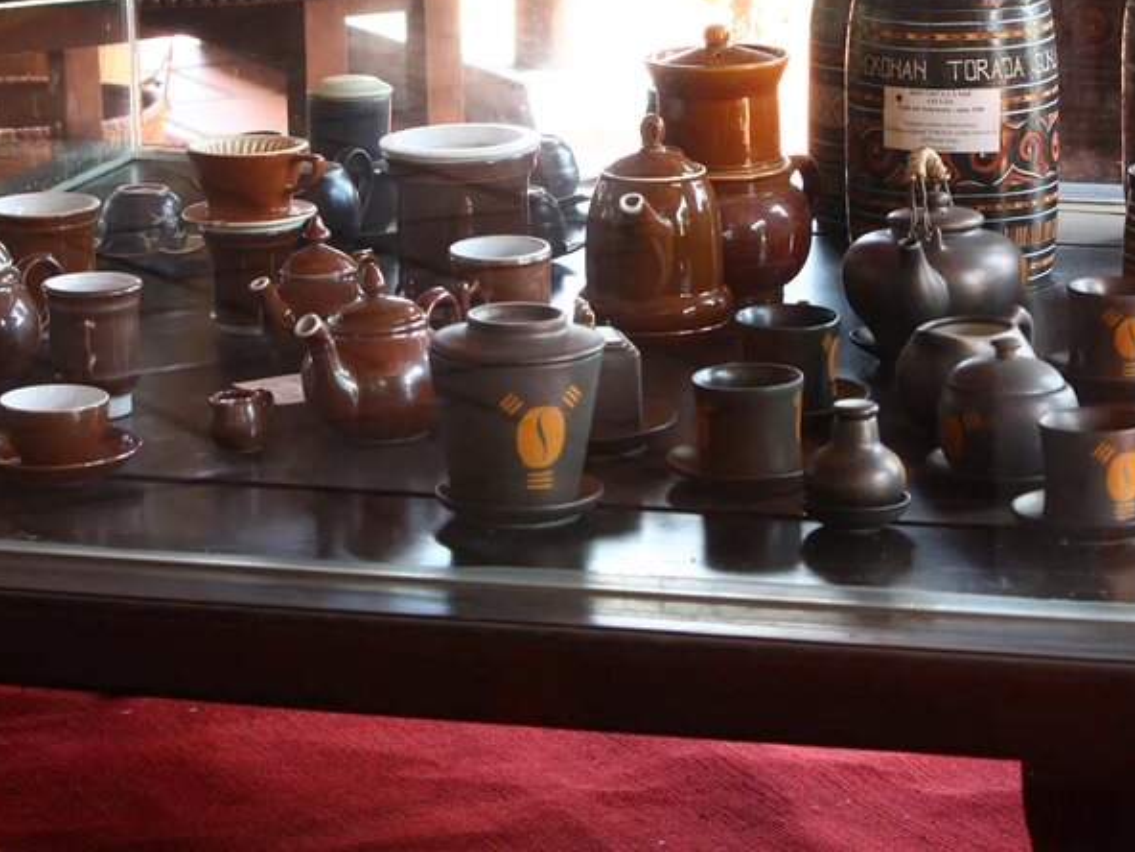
The wide ceramic cup at x=455, y=190 width?
0.16 metres
If you measured the brown ceramic teapot at x=656, y=242 with a tape, what would you get along its longest side?
0.20 metres
What is the distance between the camera and the ceramic saucer at x=1099, y=532?
2.60 metres
Compute the real length of the brown ceramic mug at x=96, y=332.
0.13 metres
